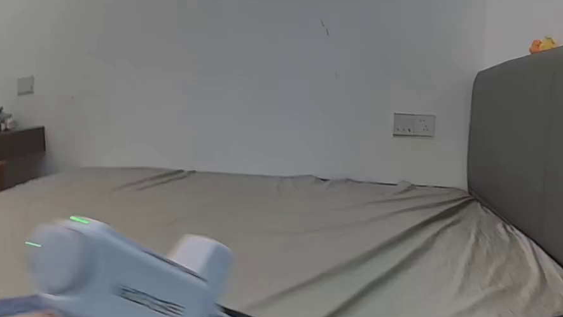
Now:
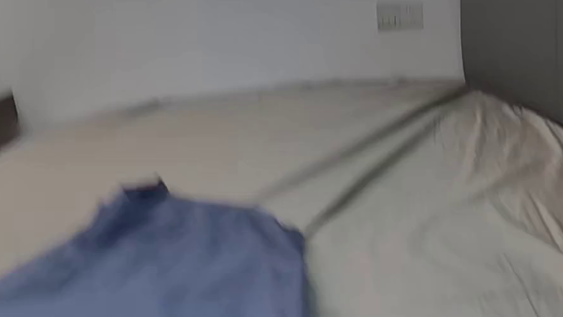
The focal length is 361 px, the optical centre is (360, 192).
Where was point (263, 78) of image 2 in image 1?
[283, 168]
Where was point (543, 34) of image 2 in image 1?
[536, 167]
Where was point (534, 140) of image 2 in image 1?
[517, 263]
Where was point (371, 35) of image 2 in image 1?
[386, 139]
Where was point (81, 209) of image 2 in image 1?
hidden
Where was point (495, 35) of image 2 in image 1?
[496, 158]
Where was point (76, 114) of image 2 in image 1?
[101, 164]
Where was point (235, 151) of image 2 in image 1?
[255, 243]
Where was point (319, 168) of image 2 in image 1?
[328, 273]
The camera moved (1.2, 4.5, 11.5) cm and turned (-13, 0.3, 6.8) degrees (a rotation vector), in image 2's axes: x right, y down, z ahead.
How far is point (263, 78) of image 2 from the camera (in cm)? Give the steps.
Same point in image 1: (283, 168)
Lens distortion: too large to triangulate
Estimated depth ≈ 135.6 cm
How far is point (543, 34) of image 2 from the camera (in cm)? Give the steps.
Same point in image 1: (536, 167)
Lens distortion: too large to triangulate
Estimated depth ≈ 66.2 cm
